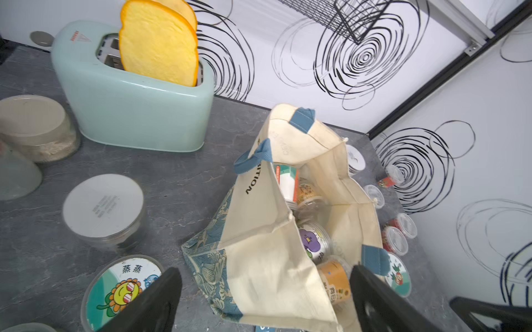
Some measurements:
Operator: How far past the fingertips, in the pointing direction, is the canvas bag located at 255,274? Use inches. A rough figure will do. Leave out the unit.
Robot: 4
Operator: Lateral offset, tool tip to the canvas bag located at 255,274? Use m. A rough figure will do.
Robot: left: 0.01
